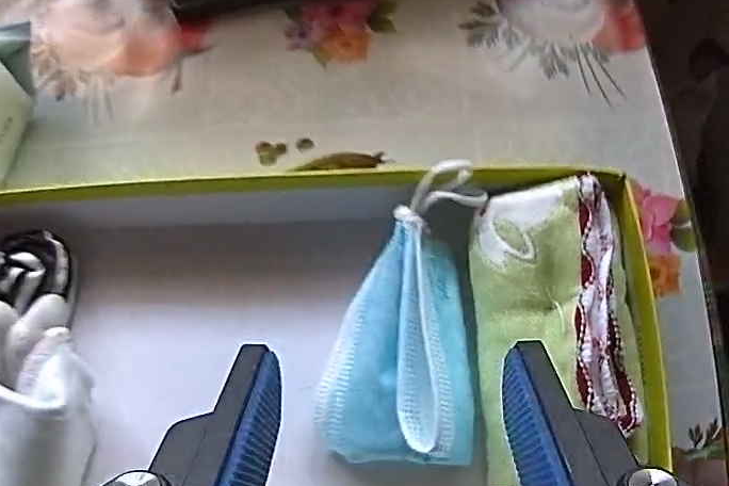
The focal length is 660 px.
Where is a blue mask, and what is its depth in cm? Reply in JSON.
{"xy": [397, 392], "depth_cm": 21.7}
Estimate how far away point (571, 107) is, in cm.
29.7
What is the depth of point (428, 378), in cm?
21.5
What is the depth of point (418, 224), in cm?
24.1
